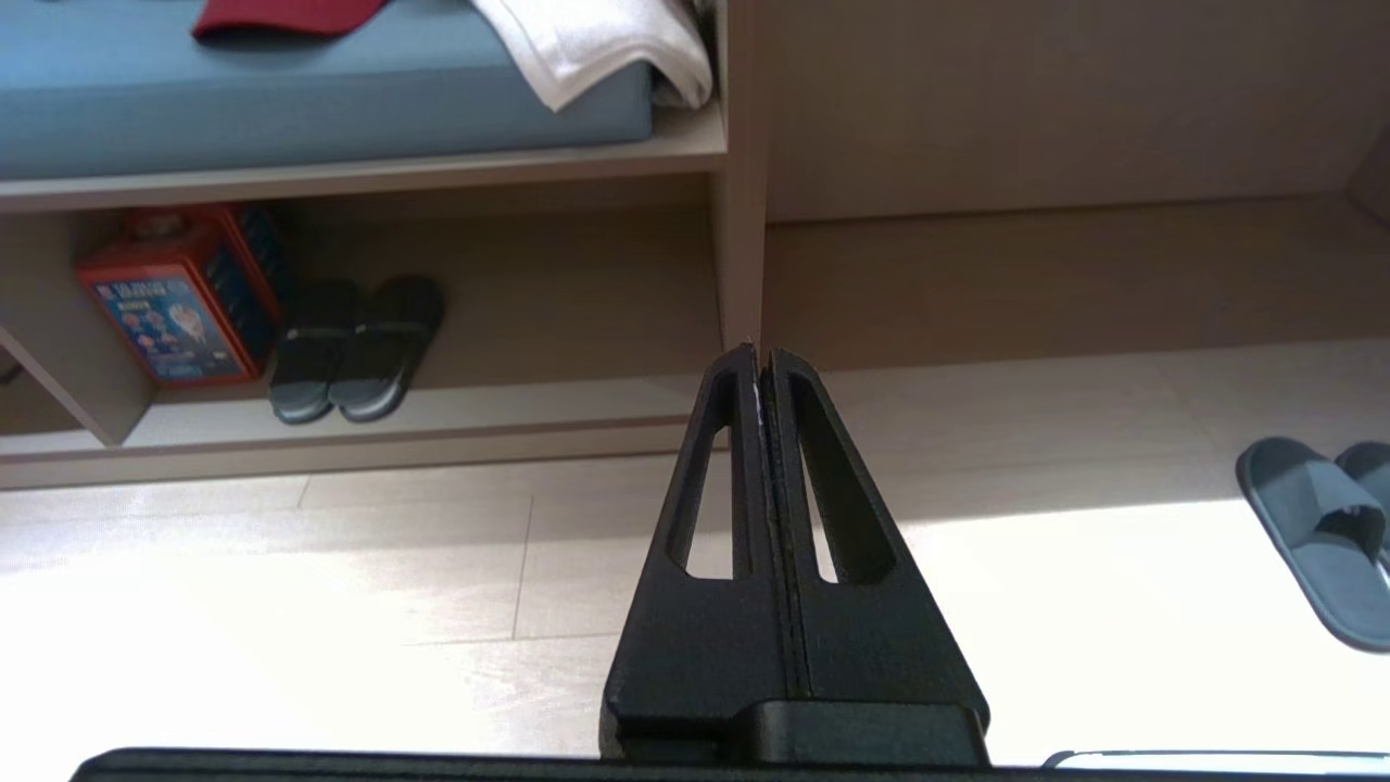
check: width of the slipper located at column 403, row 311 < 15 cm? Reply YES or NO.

YES.

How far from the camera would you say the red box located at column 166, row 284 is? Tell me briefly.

It's 85.2 cm away.

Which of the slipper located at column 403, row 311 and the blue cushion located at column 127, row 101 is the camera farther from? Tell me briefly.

I think the slipper.

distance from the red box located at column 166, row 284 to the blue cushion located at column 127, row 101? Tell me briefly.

Best guess: 30.3 cm.

